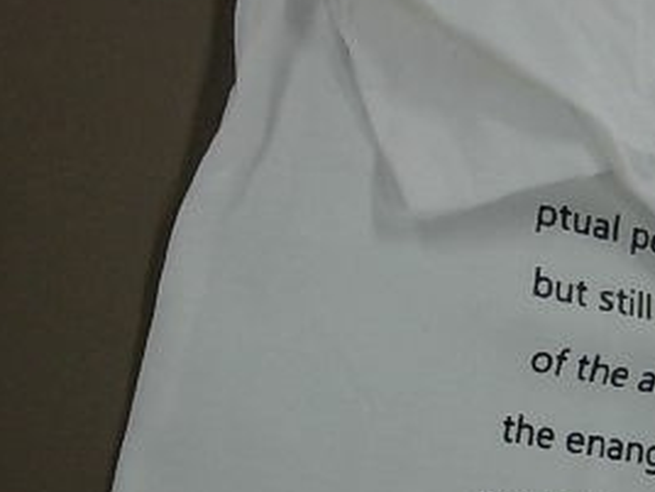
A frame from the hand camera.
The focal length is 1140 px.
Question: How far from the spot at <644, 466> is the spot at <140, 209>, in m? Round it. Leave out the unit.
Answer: 0.17

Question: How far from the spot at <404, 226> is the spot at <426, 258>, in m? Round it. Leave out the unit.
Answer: 0.01

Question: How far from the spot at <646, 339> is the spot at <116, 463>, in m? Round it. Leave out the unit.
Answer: 0.17

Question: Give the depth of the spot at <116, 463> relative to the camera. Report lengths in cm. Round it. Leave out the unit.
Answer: 31

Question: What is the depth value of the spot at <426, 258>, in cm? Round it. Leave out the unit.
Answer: 33

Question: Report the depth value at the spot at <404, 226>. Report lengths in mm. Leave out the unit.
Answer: 333

